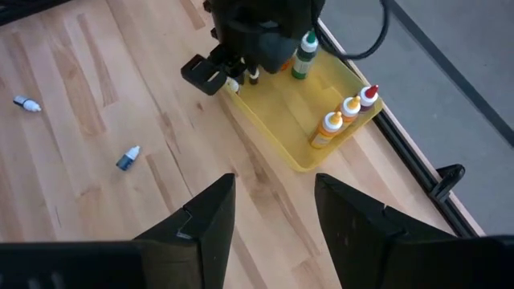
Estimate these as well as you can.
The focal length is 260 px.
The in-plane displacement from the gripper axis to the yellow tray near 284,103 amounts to 5 cm to the right and 5 cm down.
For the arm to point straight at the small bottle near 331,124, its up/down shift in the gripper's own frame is 6 cm down.
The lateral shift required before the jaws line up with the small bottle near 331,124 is 10 cm to the right.
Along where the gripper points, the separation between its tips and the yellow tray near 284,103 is 40 cm.
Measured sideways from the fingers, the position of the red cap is 17 cm to the right.
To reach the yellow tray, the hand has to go right.
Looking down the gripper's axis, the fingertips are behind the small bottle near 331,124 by 28 cm.
